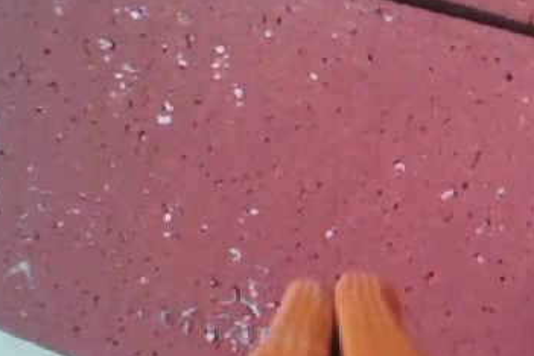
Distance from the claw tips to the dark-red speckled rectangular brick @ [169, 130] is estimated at 102 millimeters.
